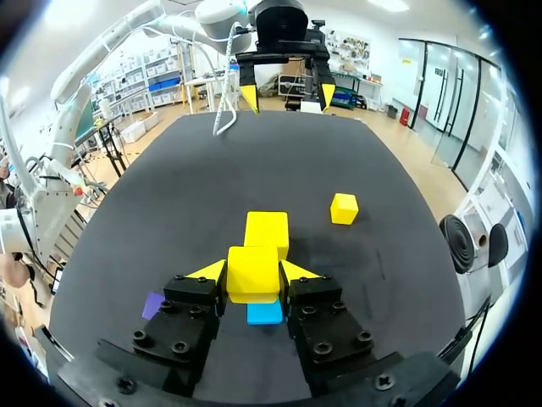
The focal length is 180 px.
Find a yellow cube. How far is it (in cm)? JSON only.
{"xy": [266, 231], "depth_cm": 12.3}
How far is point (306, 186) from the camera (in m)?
0.287
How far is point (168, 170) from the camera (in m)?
0.329
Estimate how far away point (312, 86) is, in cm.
202.8
